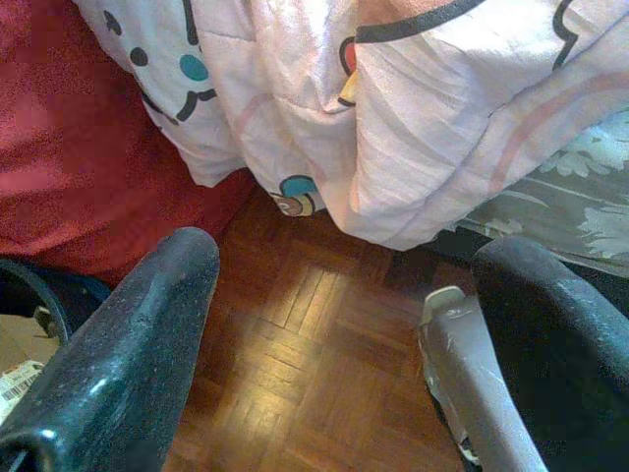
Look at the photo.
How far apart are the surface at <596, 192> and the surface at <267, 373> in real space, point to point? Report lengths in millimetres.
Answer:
518
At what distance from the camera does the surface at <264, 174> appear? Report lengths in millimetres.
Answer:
419
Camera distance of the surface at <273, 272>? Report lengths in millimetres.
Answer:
681
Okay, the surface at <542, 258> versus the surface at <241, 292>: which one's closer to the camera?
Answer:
surface at <542, 258>
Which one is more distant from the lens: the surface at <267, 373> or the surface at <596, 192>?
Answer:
surface at <267, 373>
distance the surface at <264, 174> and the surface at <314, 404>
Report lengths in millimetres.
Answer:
386
